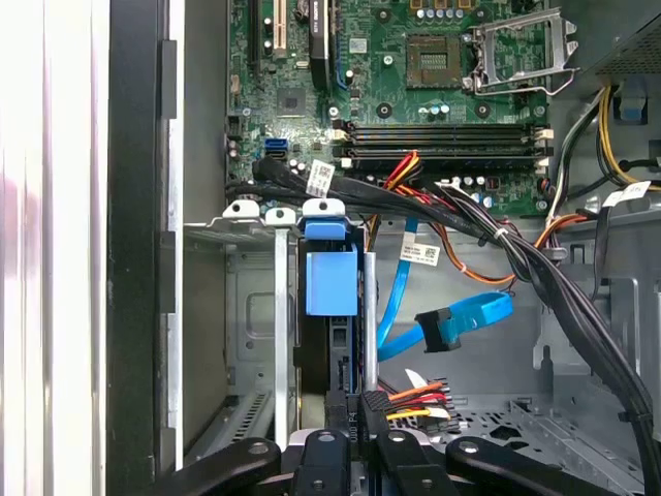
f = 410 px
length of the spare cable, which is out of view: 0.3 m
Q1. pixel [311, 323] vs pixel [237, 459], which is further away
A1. Pixel [311, 323] is farther.

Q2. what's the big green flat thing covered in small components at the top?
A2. that's the computer's motherboard.

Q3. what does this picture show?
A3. the inside of an opened computer case, with a black gripper reaching in from the bottom.

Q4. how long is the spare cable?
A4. the spare cable is 0.3 m long.

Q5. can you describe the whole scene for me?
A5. it's a look down into an open desktop computer case, with a green circuit board at the top and bundles of black and coloured wires running across the middle and right. there's a bay with bright blue plastic parts near the centre and a flat blue cable looping beside it. black gripper fingers reach in from the bottom edge.

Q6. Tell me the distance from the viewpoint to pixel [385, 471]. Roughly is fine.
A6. Roughly 101 millimetres from the viewpoint.

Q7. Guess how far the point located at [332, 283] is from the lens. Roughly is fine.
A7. That's 170 millimetres.

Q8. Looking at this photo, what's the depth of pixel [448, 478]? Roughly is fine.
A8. I'd say 87 millimetres.

